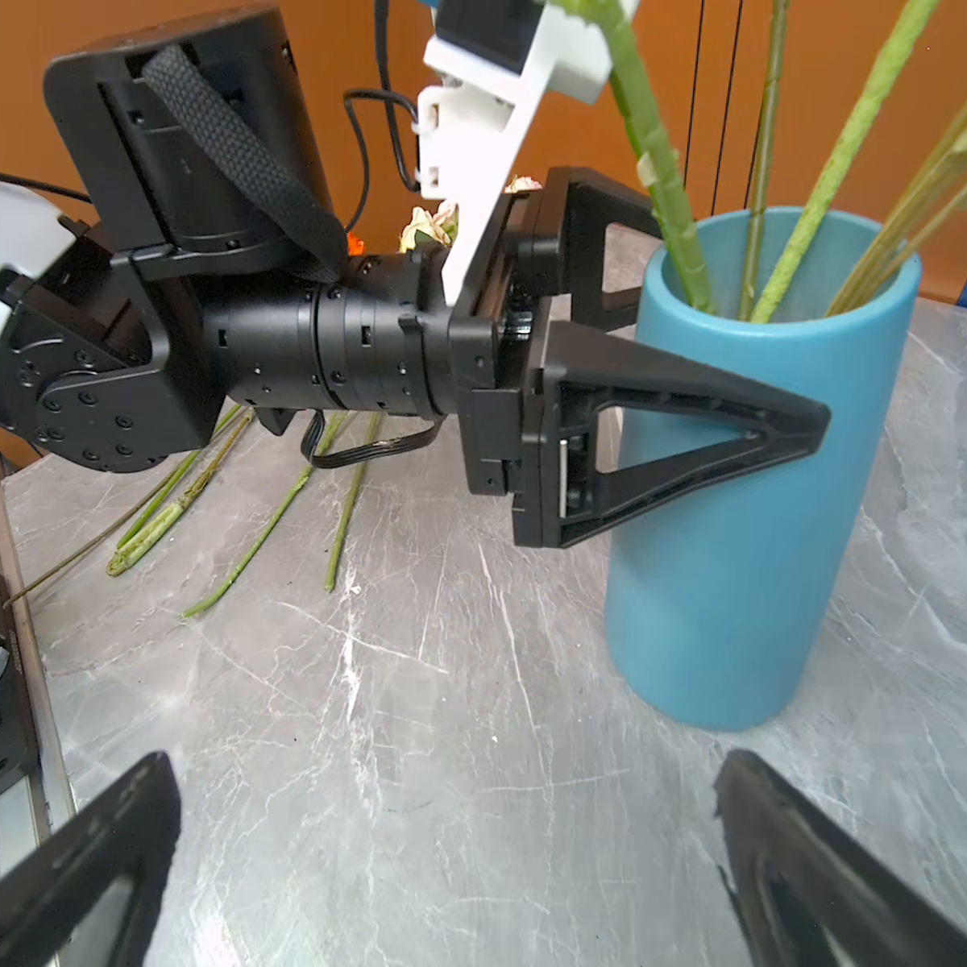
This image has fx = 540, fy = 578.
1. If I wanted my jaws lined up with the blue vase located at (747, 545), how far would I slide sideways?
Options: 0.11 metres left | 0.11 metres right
0.11 metres right
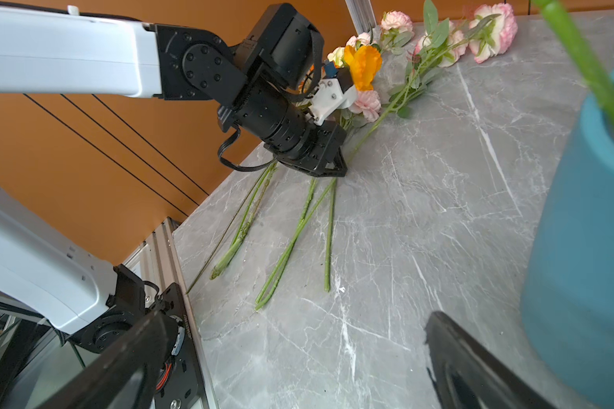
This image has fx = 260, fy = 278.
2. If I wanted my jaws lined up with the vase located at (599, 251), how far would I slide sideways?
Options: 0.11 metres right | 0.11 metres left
0.11 metres right
